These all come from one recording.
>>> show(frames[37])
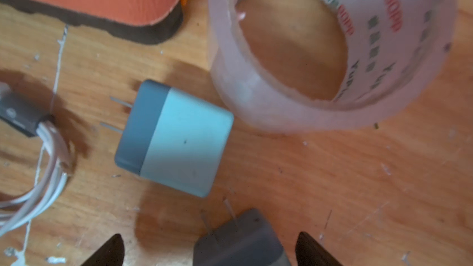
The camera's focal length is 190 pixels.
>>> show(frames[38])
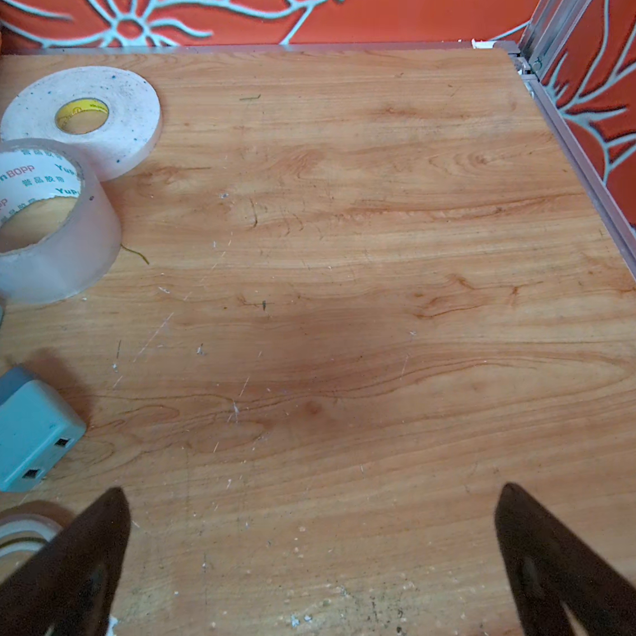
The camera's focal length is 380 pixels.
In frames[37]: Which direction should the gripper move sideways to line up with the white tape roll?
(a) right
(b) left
a
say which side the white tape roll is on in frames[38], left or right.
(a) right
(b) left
b
